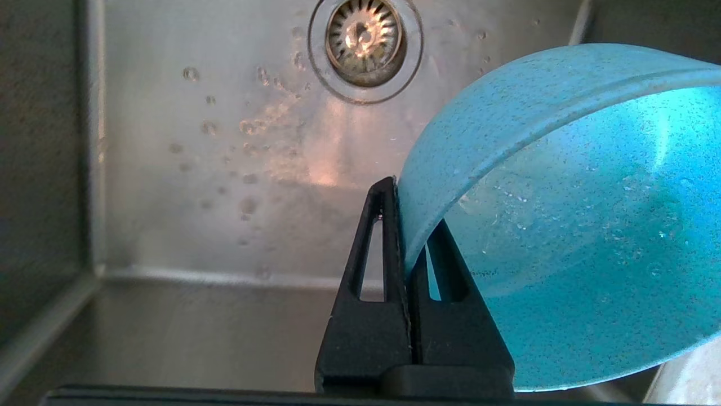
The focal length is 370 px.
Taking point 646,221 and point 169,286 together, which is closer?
point 646,221

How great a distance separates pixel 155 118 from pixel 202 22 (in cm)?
9.6

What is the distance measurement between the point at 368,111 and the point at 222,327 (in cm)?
26.3

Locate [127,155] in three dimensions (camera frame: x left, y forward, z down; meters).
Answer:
(0.218, 0.336, -0.047)

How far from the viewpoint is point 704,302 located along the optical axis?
0.484ft

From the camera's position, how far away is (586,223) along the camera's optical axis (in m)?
0.17

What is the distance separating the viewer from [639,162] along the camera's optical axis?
0.493ft

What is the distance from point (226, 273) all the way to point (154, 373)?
11.8cm

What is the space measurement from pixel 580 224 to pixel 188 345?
1.094 feet

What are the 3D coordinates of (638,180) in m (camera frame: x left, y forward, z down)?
(-0.118, 0.155, -0.011)

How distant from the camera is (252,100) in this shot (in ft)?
1.15

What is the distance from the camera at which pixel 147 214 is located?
358mm

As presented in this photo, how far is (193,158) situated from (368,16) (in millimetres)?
218

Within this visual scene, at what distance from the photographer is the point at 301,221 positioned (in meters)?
0.40

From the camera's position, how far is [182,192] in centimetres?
36.0

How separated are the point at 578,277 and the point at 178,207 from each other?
1.134 feet

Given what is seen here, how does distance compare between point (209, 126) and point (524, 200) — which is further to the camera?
point (209, 126)

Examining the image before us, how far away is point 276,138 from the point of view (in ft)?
1.21

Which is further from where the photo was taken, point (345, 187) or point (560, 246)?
point (345, 187)

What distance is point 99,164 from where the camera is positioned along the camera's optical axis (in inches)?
13.07

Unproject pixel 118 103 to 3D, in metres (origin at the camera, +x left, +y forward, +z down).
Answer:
(0.217, 0.322, -0.091)
